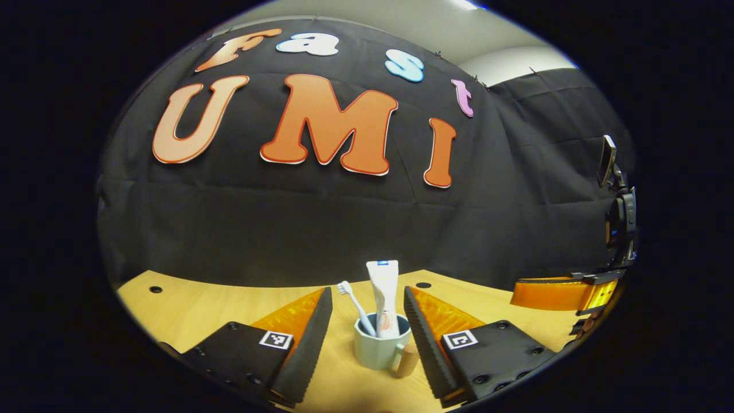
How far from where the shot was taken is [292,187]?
44.8 centimetres

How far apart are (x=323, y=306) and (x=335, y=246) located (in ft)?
1.375

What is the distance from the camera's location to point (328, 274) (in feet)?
1.744

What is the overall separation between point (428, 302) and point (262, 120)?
548 millimetres

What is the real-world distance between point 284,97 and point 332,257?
0.560m

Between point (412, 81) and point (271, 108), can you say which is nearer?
point (271, 108)

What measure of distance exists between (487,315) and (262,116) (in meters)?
0.861

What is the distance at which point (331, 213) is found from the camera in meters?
0.506

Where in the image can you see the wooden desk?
(190,310)

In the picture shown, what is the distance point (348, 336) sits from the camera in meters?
0.297

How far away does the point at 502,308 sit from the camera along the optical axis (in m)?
0.358

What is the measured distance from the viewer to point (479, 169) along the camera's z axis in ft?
2.499

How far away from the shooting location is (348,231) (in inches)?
21.24

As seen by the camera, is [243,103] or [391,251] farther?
[391,251]

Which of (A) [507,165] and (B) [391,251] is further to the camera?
(A) [507,165]

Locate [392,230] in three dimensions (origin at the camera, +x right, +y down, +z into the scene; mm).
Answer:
(78, 70, 603)

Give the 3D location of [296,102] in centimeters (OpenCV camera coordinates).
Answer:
(-20.4, -35.0, 40.3)

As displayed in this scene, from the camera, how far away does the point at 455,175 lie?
70.4 cm

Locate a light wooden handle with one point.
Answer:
[407, 361]
